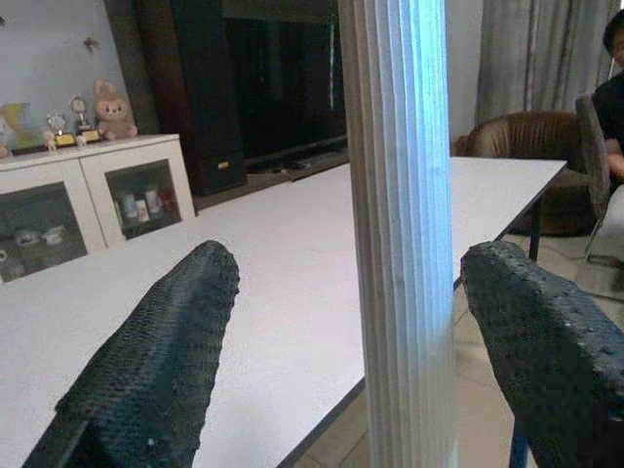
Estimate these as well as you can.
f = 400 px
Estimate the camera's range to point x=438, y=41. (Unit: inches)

3.1 in.

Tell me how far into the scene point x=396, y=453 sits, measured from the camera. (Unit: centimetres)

Roughly 9.5 cm.

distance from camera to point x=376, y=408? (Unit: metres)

Around 0.095 m.

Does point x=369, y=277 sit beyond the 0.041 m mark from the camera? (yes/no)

Yes

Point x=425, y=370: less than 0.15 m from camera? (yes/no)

Yes

